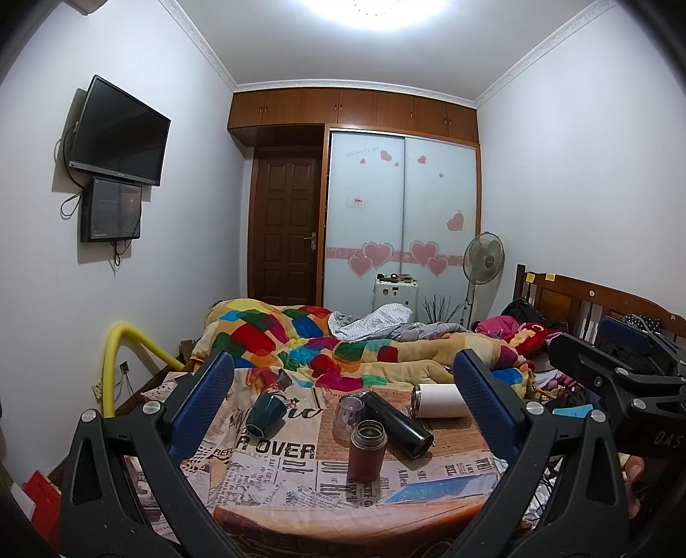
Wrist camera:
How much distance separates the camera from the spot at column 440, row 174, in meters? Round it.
roughly 2.31 m
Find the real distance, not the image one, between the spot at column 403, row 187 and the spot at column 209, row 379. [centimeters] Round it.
roughly 249 cm
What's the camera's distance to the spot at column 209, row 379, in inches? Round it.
roughly 4 in
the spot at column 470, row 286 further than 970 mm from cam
yes
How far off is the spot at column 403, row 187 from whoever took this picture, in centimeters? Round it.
roughly 235 cm
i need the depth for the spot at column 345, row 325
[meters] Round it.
roughly 1.33 m
